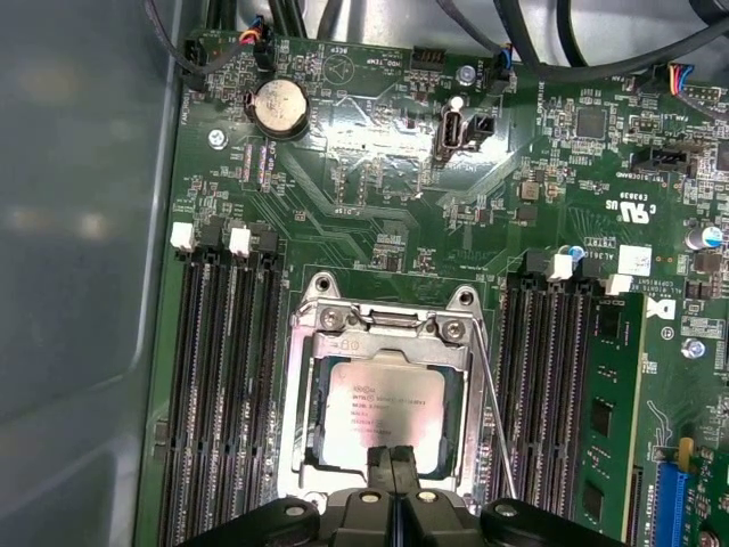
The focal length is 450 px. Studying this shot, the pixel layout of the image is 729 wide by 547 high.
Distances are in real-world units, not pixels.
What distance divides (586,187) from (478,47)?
0.239ft

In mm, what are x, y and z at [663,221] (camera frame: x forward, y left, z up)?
(181, -122, 24)

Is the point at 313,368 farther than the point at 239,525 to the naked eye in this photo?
Yes

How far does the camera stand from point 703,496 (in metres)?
0.160

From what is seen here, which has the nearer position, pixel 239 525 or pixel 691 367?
pixel 239 525

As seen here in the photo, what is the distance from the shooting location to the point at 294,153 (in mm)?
178

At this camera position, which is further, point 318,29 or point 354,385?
point 318,29

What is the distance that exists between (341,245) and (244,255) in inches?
1.49

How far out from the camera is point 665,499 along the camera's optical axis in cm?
17.5

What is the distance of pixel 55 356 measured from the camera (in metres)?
0.121

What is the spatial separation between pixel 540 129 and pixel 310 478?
164 millimetres

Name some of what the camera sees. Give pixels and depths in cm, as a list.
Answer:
- socket [305,393]: 17.3 cm
- motherboard [375,184]: 17.9 cm
- thin lever [497,418]: 17.6 cm
- cpu [382,400]: 16.9 cm

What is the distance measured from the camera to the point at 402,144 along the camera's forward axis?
17.9cm

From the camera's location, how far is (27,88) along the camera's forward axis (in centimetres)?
10.3

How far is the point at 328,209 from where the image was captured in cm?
17.8

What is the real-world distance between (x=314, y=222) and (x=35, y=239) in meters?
0.093

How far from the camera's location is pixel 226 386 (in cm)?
17.4

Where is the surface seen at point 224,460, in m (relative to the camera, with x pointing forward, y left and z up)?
(0.174, 0.053, -0.070)
